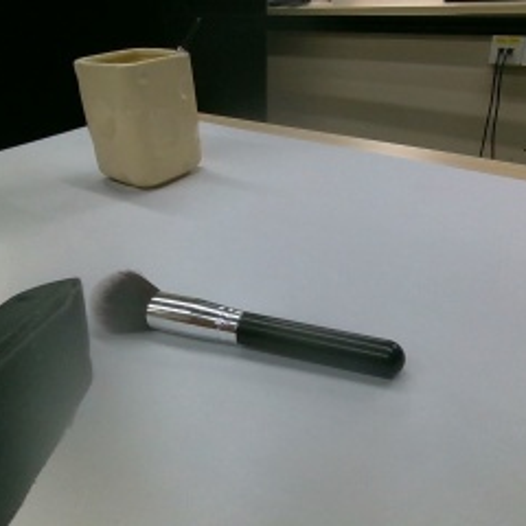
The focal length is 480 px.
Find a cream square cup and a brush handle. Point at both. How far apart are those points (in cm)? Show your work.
Cream square cup: pixel (134, 82), depth: about 38.5 cm
Brush handle: pixel (358, 353), depth: about 21.8 cm
Offset across the image: about 24.2 cm
Depth offset = 38.5 - 21.8 = 16.7 cm
Total distance = sqrt(offset across the image^2 + depth offset^2) = sqrt(24.2^2 + 16.7^2) = 29.4 cm
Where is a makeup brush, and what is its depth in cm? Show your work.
Location: (134, 307)
Edge pixels: (98, 297), (400, 349)
Size in pixels = sqrt((400 - 98)^2 + (349 - 297)^2) = 306 px
Actual size: about 15.5 cm
Distance from the camera = focal length * actual size / size in pixels = 480 * 15.5 / 306 = 24.3 cm
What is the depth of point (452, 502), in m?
0.17
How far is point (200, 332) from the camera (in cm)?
24.2
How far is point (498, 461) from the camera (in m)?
0.18
